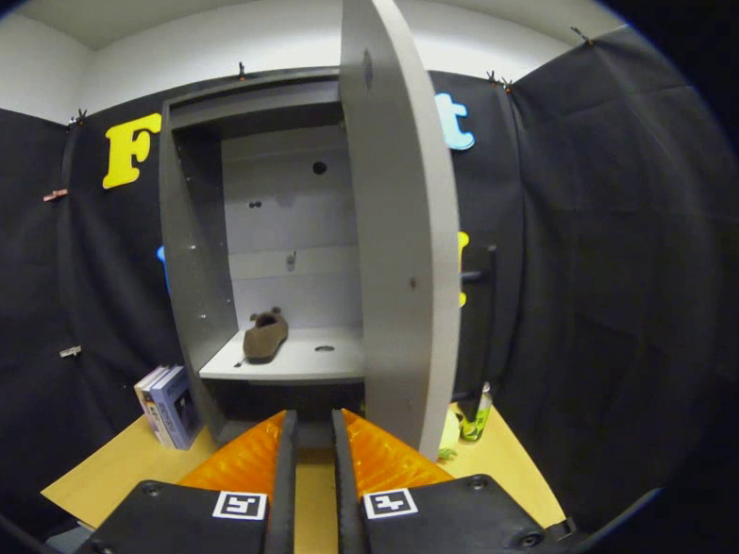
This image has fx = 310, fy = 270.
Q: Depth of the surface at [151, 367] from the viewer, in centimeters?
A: Somewhere near 85.4 centimeters.
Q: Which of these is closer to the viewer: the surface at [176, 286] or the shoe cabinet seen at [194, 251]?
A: Going with the surface at [176, 286].
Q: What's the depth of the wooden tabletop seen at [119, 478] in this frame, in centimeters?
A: Looks like 39.5 centimeters.
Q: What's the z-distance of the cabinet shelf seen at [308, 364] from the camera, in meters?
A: I'd say 0.562 meters.
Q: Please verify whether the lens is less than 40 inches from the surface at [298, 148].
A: Yes.
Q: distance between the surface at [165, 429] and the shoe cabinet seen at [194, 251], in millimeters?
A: I'd say 528 millimeters.
